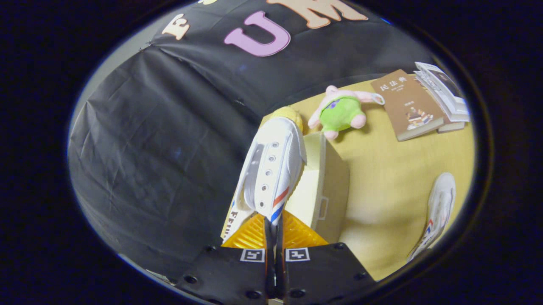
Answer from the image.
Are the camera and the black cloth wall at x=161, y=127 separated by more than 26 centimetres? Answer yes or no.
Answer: Yes
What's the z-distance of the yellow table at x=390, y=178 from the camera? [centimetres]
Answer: The camera is 23.5 centimetres from the yellow table at x=390, y=178.
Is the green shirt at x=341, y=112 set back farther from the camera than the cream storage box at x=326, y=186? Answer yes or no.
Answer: Yes
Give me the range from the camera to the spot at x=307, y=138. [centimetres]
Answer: Roughly 24.9 centimetres.
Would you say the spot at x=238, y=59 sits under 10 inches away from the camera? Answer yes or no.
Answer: No
